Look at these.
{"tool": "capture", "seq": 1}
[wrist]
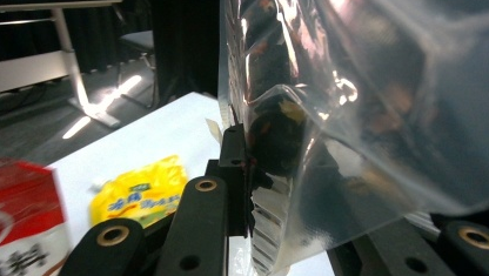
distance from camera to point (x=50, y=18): 144 centimeters
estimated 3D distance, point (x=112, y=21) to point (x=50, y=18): 65 centimeters
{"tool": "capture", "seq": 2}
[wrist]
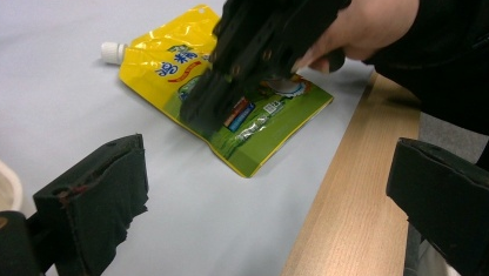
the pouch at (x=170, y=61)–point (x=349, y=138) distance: 19 centimeters
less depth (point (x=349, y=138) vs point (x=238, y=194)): point (x=238, y=194)
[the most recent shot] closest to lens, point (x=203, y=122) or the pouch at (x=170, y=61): point (x=203, y=122)
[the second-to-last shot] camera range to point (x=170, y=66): 152 centimeters
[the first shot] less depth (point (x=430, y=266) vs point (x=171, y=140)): point (x=430, y=266)
